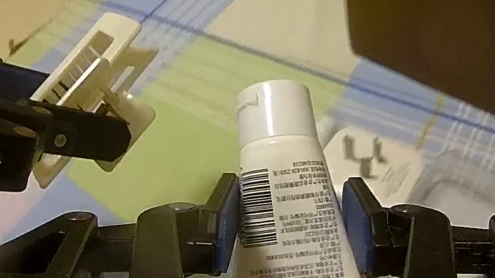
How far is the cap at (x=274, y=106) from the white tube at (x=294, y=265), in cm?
Roughly 4.9 centimetres.
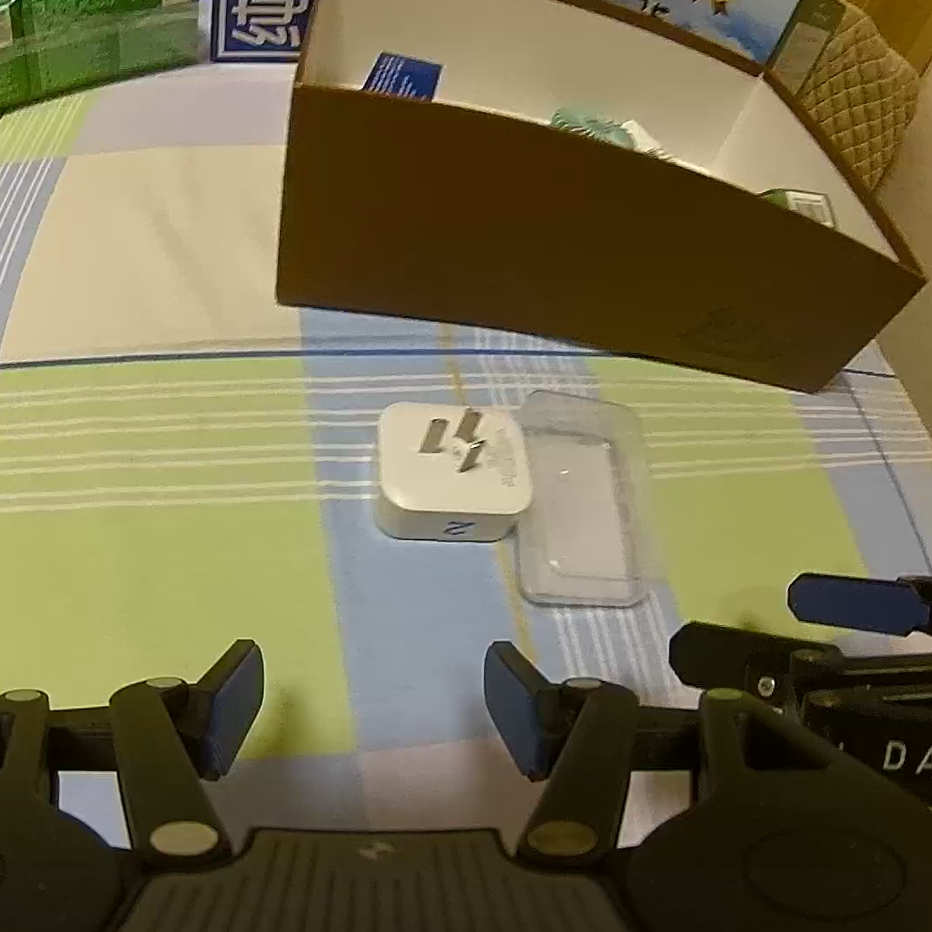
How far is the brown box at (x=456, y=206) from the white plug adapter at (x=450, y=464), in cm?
Roughly 10.6 centimetres.
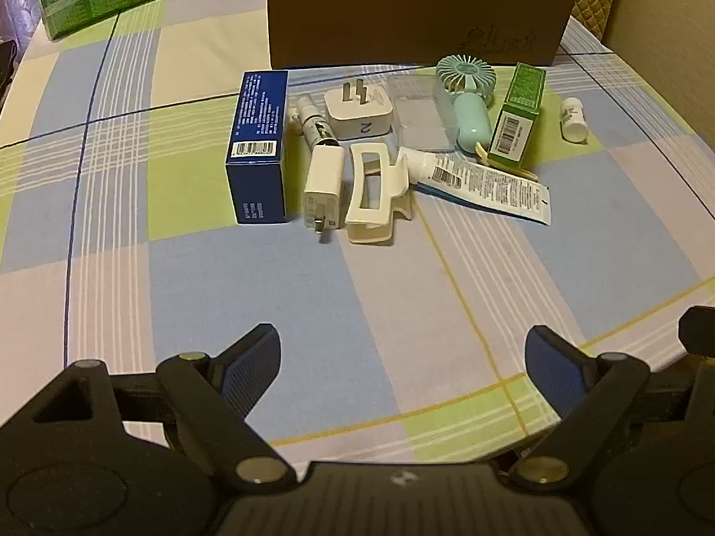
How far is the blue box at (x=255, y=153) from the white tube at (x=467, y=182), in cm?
Roughly 17.3 centimetres.
